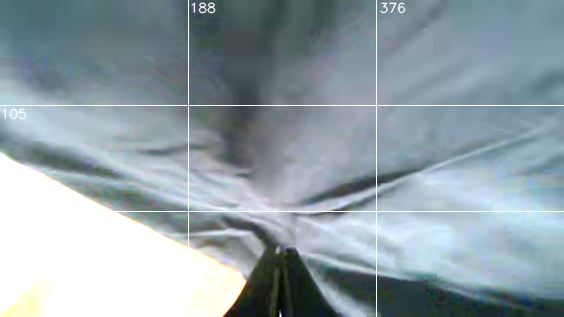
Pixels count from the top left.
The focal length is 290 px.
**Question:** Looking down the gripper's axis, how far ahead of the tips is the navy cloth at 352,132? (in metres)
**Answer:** 0.049

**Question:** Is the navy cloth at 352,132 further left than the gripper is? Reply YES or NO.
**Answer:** NO.

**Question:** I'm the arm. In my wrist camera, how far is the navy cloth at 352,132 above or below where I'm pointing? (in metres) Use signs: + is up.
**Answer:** 0.028

